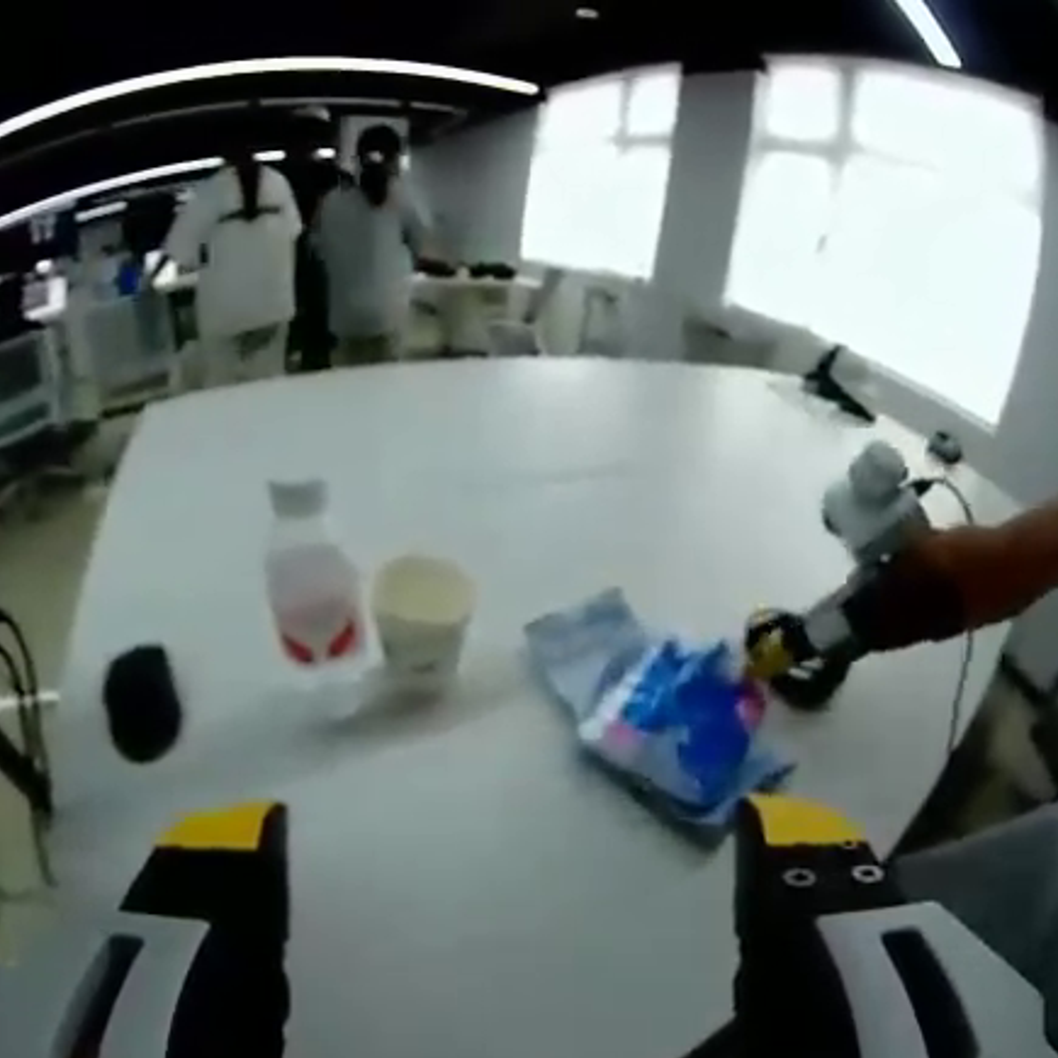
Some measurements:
[request] How wide do my fingers need to spread to hold the paper cup? No need to be exact. Reply in plain English.
[reply] The paper cup is roughly 2 inches across.
[request] The paper cup at (x=424, y=597) to the blue tissue pack at (x=660, y=706), how far? No need to be exact. Reply in plain English.
[reply] The paper cup at (x=424, y=597) and the blue tissue pack at (x=660, y=706) are 7 inches apart.
[request] How long do you think the paper cup is? No need to be exact. Reply in plain English.
[reply] From one end to the other, the paper cup is roughly 4 inches.
